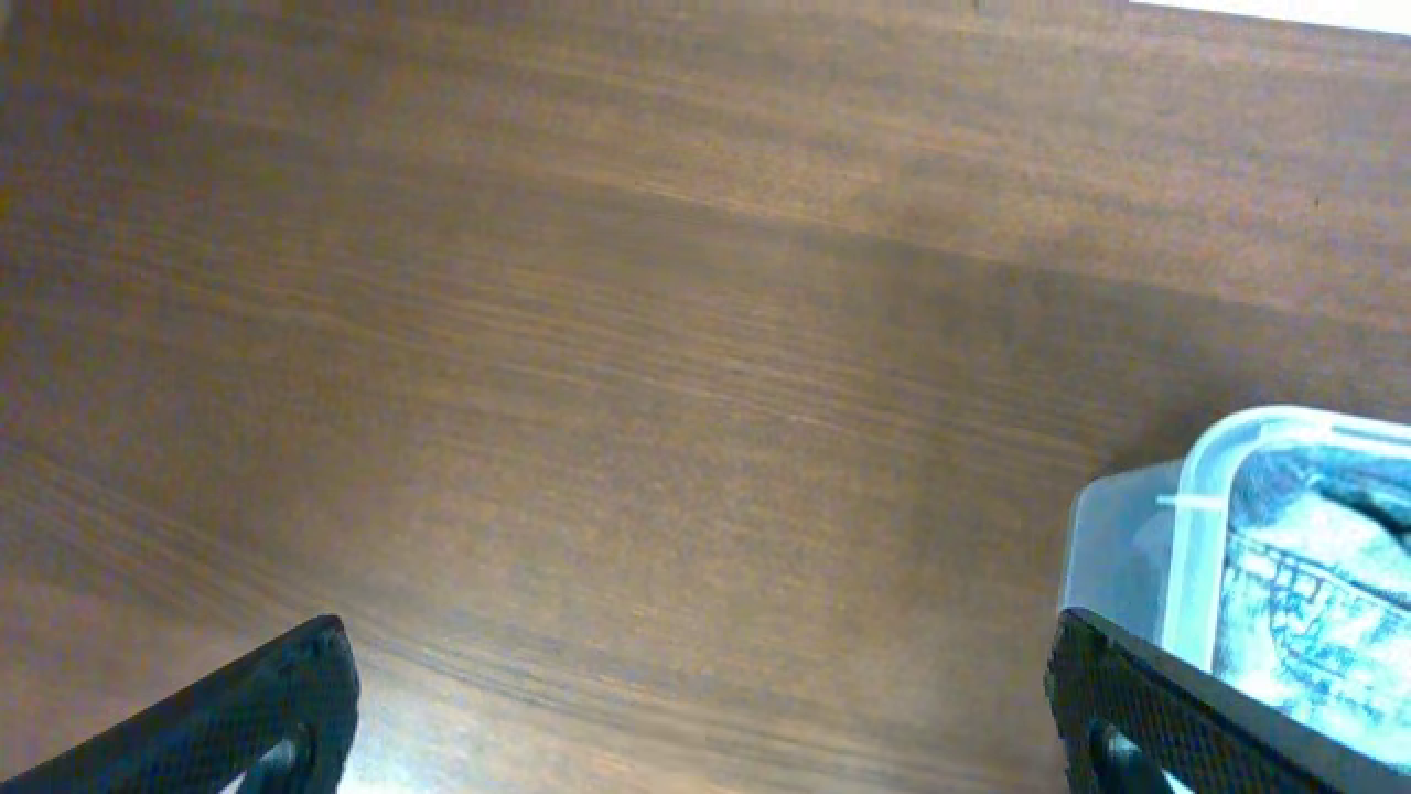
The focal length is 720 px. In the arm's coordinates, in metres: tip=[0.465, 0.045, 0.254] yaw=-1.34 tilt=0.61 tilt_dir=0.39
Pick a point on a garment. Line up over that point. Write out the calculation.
Garment: pixel (1315, 585)
Where the gripper would land: (761, 544)
Error right in the picture ≈ 0.172 m
Error up in the picture ≈ -0.004 m
Picture right, in the arm's axes = (cos(yaw), sin(yaw)) = (cos(-1.34), sin(-1.34)) = (0.229, -0.973)
Picture up, in the arm's axes = (-sin(yaw), cos(yaw)) = (0.973, 0.229)
Move = error right * picture right + error up * picture up = 0.172 * (0.229, -0.973) + (-0.004) * (0.973, 0.229) = (0.035, -0.168) m
Goal = tip + move = (0.465, 0.045) + (0.035, -0.168) = (0.500, -0.123) m
Length of the move = sqrt(0.035^2 + (-0.168)^2) = 0.172 m
Lined up before the move (within 0.02 m)? 0.172 >= 0.02, so no
